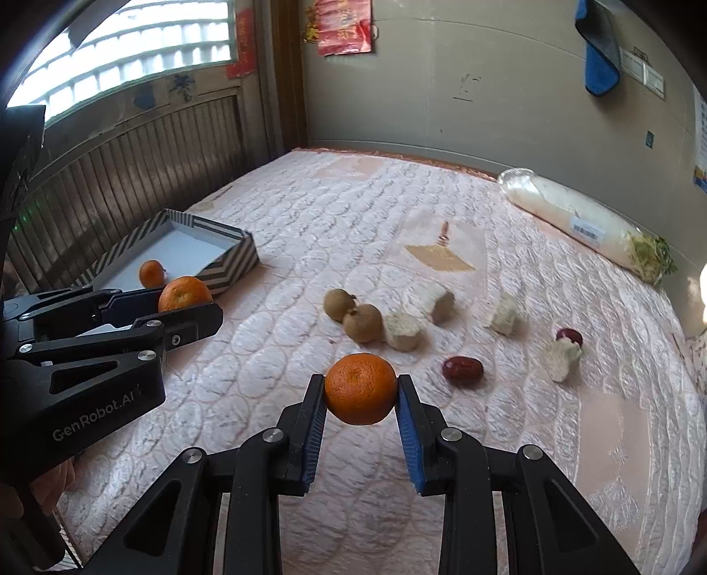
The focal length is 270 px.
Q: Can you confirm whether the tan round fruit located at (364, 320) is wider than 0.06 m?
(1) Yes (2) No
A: 2
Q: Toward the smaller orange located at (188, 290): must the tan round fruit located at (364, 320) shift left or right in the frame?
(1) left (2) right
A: 1
